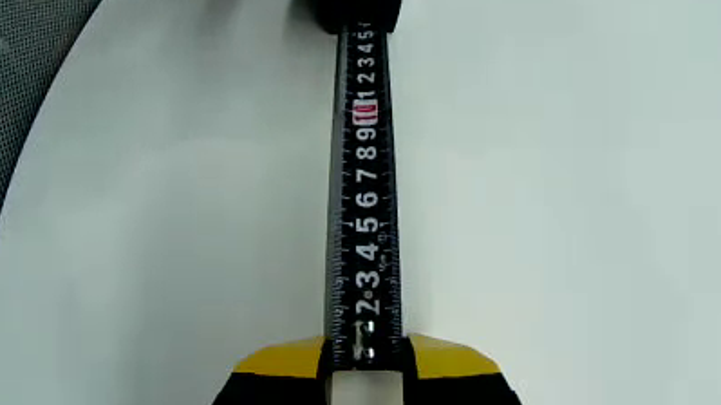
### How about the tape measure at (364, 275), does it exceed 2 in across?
No.

